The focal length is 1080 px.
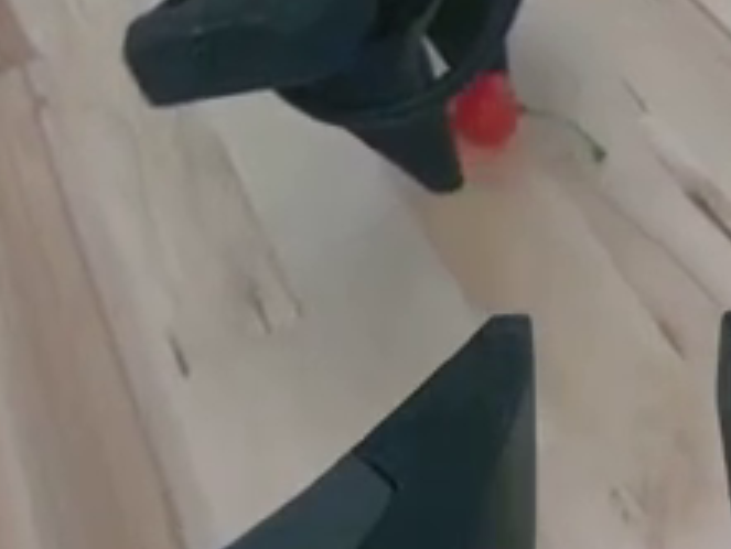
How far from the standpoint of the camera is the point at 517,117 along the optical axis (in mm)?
357

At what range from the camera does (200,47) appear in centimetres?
24.7

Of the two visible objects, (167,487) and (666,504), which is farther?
(167,487)

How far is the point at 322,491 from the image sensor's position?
0.07 meters

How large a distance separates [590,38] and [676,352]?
131 mm

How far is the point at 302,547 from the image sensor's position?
0.212ft

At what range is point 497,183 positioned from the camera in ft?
1.13

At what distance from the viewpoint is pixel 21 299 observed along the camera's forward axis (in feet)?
1.17

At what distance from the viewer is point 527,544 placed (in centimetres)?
9.4

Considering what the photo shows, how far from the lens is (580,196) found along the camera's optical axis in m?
0.34

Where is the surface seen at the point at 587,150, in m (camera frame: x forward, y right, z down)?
(0.345, 0.073, -0.040)

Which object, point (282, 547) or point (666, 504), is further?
point (666, 504)

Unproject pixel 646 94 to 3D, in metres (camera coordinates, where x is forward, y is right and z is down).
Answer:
(0.354, 0.096, -0.061)

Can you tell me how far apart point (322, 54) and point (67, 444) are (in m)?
0.15

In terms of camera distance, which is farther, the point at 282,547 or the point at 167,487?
the point at 167,487

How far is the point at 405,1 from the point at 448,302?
94 mm

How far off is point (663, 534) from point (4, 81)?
0.29m
